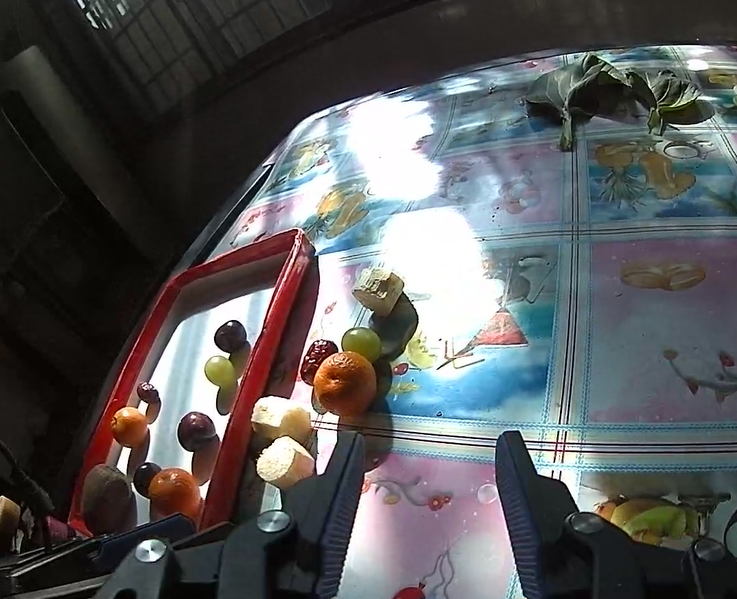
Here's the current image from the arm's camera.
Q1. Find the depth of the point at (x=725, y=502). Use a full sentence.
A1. The range from the camera to the point at (x=725, y=502) is 4.3 in.

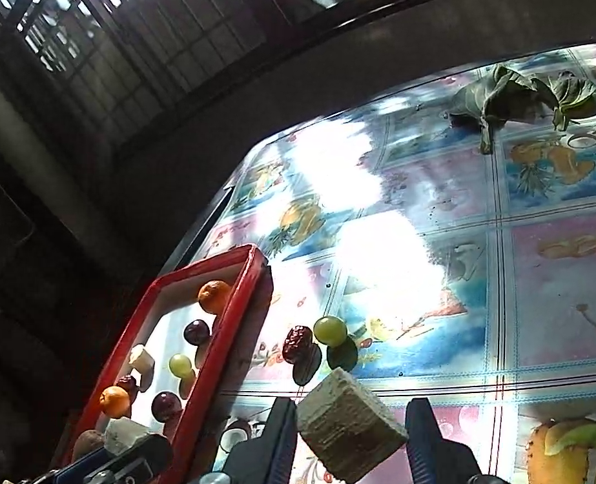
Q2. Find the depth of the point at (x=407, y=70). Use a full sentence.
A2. The range from the camera to the point at (x=407, y=70) is 47.8 in.

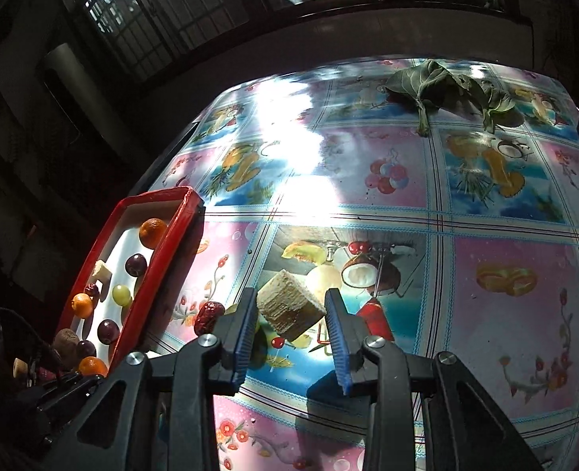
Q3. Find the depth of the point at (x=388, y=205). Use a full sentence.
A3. The range from the camera to the point at (x=388, y=205) is 7.3 in.

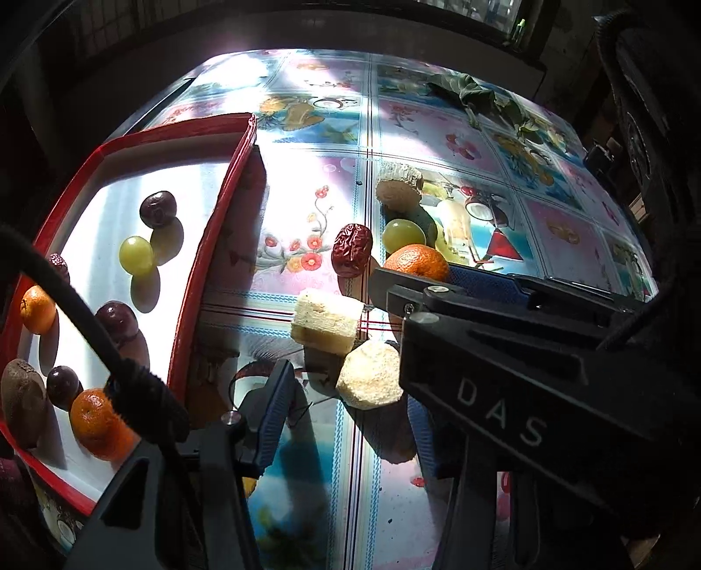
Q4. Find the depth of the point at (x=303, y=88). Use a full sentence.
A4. The range from the camera to the point at (x=303, y=88) is 10.6 in.

